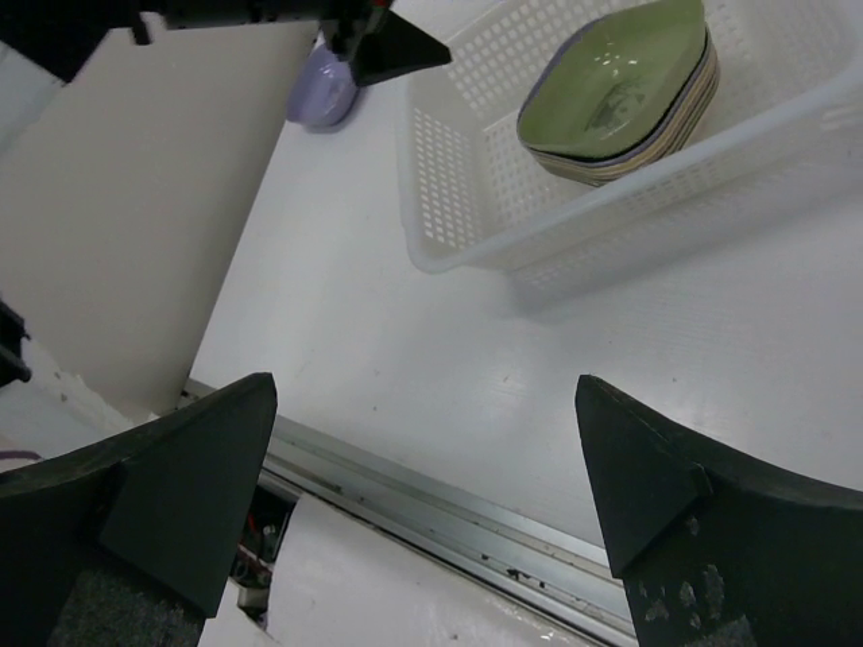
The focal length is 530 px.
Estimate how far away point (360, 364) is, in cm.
60.3
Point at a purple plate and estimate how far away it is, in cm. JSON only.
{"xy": [321, 97], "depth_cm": 83.5}
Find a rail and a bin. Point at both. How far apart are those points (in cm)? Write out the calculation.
Rail: at (445, 506), depth ~ 48.5 cm
Bin: at (459, 175), depth ~ 55.0 cm
Offset across the image ~ 32.1 cm
Depth offset = 55.0 - 48.5 = 6.5 cm
Distance = sqrt(offset across the image**2 + depth offset**2) = sqrt(32.1**2 + 6.5**2) = 32.8 cm
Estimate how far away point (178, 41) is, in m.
0.813
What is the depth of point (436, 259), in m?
0.442
